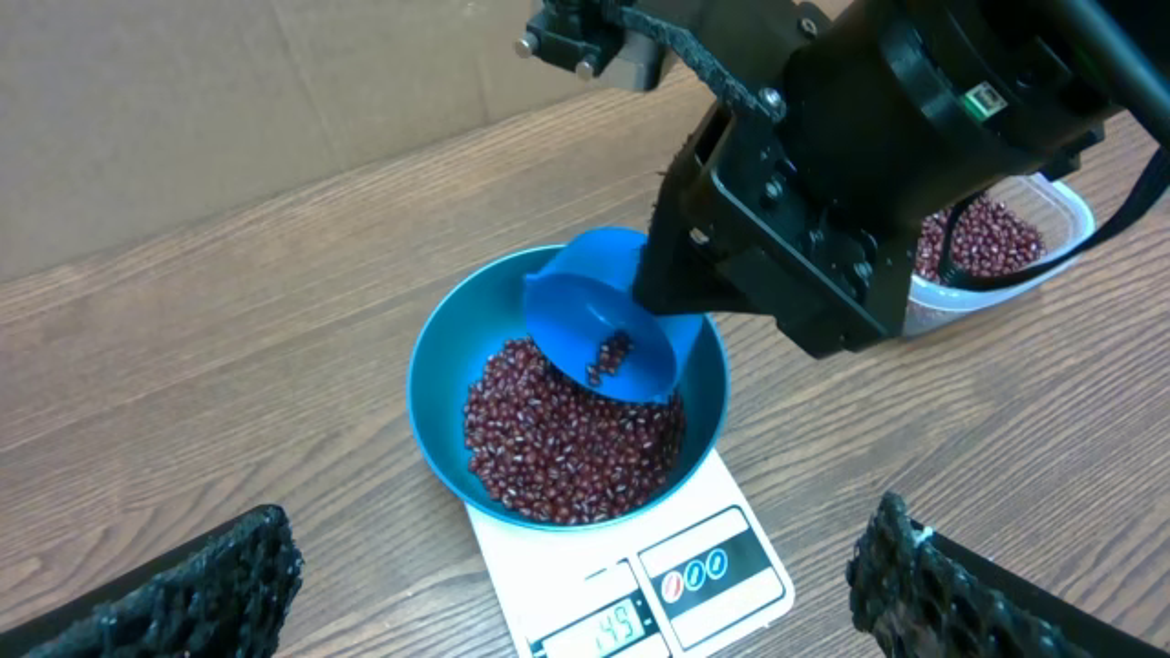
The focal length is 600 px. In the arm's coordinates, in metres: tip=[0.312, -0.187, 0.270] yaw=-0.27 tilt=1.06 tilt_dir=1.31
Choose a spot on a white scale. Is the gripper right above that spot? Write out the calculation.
White scale: pixel (640, 585)
Going straight down, the gripper lands: below the image
Offset right in the image ≈ 0.031 m
Offset up in the image ≈ 0.046 m
Image right, in the arm's axes = (cos(yaw), sin(yaw)) = (cos(-0.27), sin(-0.27)) = (0.964, -0.267)
Image up, in the arm's axes = (-sin(yaw), cos(yaw)) = (0.267, 0.964)
Move = offset right × image right + offset up × image up = 0.031 × (0.964, -0.267) + 0.046 × (0.267, 0.964) = (0.042, 0.036) m
New position = tip + move = (0.312, -0.187) + (0.042, 0.036) = (0.354, -0.151) m
Length of the move = √(0.042² + 0.036²) = 0.055 m
Lined up (within 0.02 m)? 0.055 ≥ 0.02, so no
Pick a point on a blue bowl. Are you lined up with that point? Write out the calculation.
Blue bowl: pixel (448, 368)
Going straight down, the gripper lands: below the image
Offset right in the image ≈ -0.081 m
Offset up in the image ≈ 0.155 m
Image right, in the arm's axes = (cos(yaw), sin(yaw)) = (cos(-0.27), sin(-0.27)) = (0.964, -0.267)
Image up, in the arm's axes = (-sin(yaw), cos(yaw)) = (0.267, 0.964)
Move = offset right × image right + offset up × image up = -0.081 × (0.964, -0.267) + 0.155 × (0.267, 0.964) = (-0.037, 0.171) m
New position = tip + move = (0.312, -0.187) + (-0.037, 0.171) = (0.275, -0.016) m
Length of the move = √((-0.037)² + 0.171²) = 0.175 m
Lined up (within 0.02 m)? 0.175 ≥ 0.02, so no
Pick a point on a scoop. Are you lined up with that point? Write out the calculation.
Scoop: pixel (595, 318)
Going straight down, the gripper lands: below the image
Offset right in the image ≈ 0.004 m
Offset up in the image ≈ 0.150 m
Image right, in the arm's axes = (cos(yaw), sin(yaw)) = (cos(-0.27), sin(-0.27)) = (0.964, -0.267)
Image up, in the arm's axes = (-sin(yaw), cos(yaw)) = (0.267, 0.964)
Move = offset right × image right + offset up × image up = 0.004 × (0.964, -0.267) + 0.150 × (0.267, 0.964) = (0.044, 0.144) m
New position = tip + move = (0.312, -0.187) + (0.044, 0.144) = (0.356, -0.043) m
Length of the move = √(0.044² + 0.144²) = 0.151 m
Lined up (within 0.02 m)? 0.151 ≥ 0.02, so no
